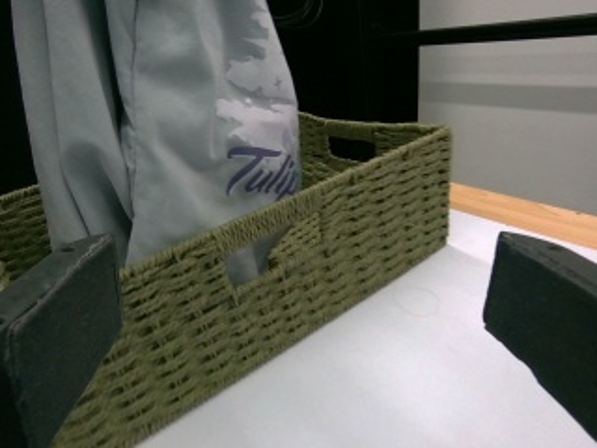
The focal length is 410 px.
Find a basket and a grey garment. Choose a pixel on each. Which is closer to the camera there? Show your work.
Basket: pixel (209, 327), depth ≈ 26.9 cm
Grey garment: pixel (157, 172), depth ≈ 23.7 cm
Depths: 23.7 < 26.9
Closer to the camera: grey garment
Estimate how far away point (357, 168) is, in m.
0.298
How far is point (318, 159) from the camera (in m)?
0.503
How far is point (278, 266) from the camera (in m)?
0.283
